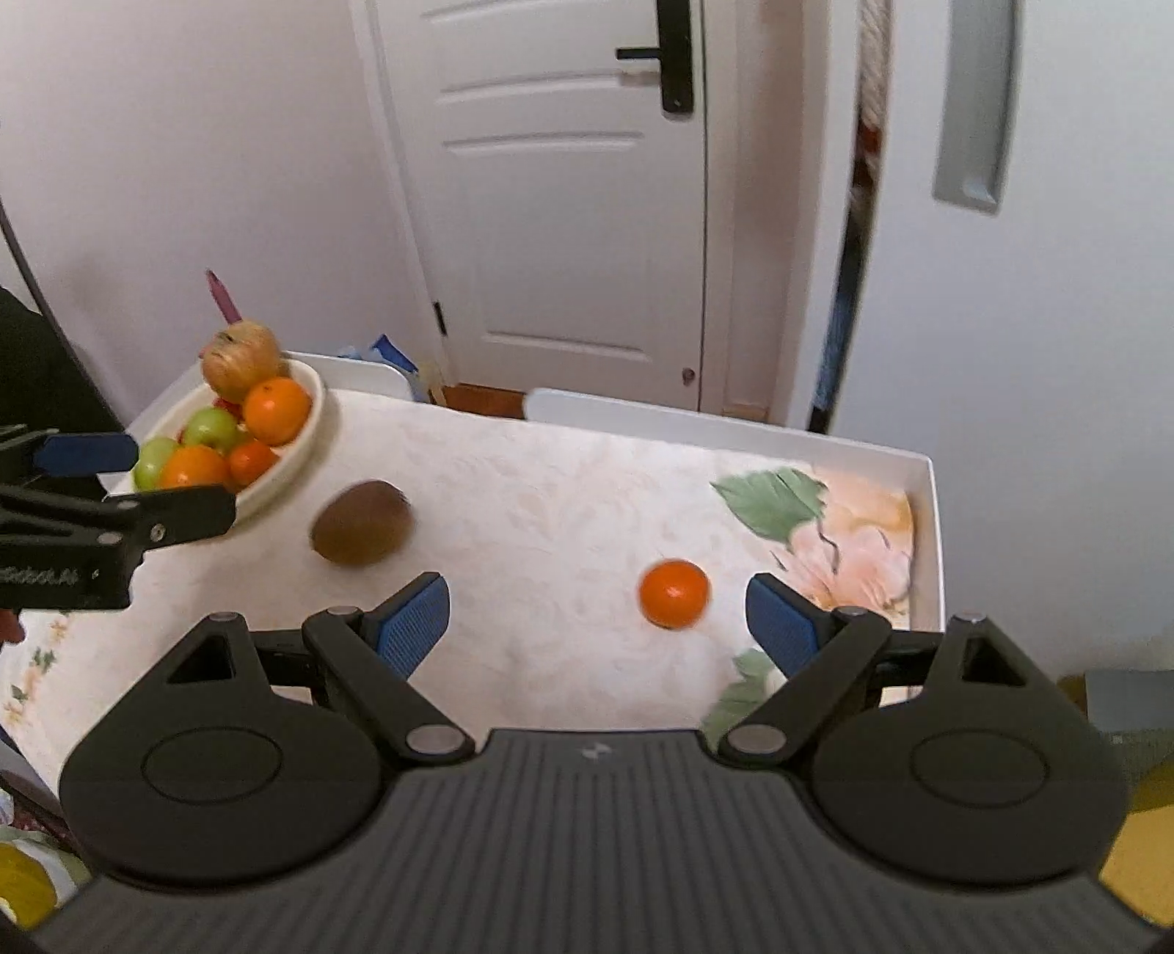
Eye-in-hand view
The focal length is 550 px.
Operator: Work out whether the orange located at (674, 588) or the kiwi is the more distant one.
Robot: the kiwi
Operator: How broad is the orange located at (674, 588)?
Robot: roughly 0.035 meters
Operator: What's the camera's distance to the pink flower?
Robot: roughly 0.284 meters
